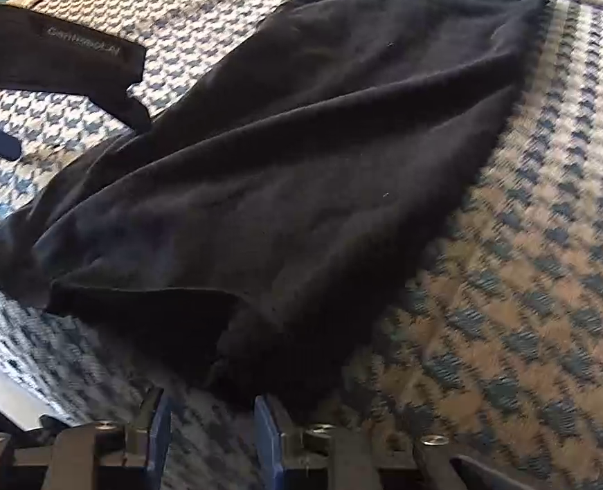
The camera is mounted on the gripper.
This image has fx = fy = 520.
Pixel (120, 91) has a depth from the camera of 23.2 centimetres.
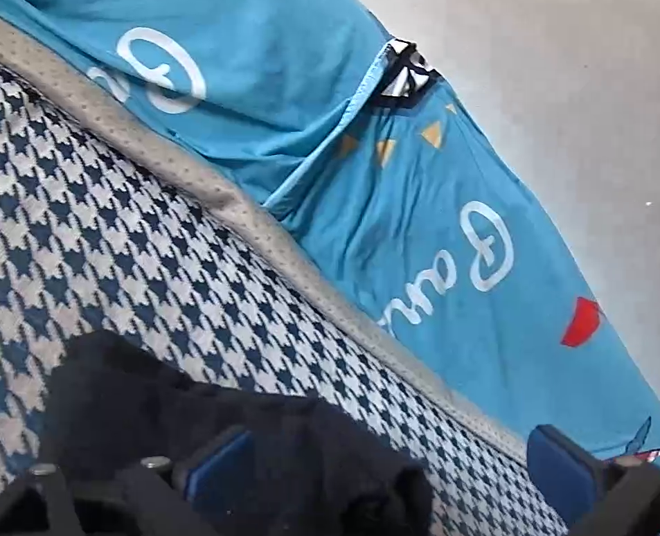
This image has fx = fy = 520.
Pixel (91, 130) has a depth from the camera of 30.5 centimetres.
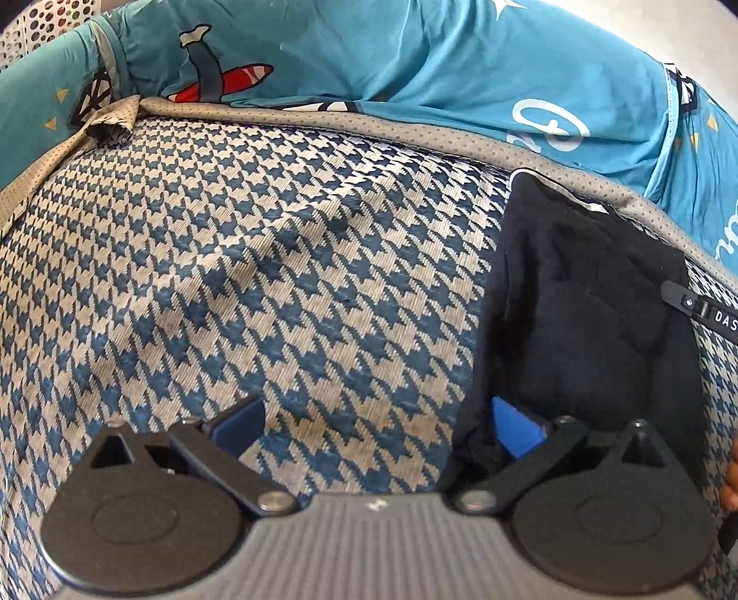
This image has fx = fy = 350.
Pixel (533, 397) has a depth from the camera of 14.8 centimetres.
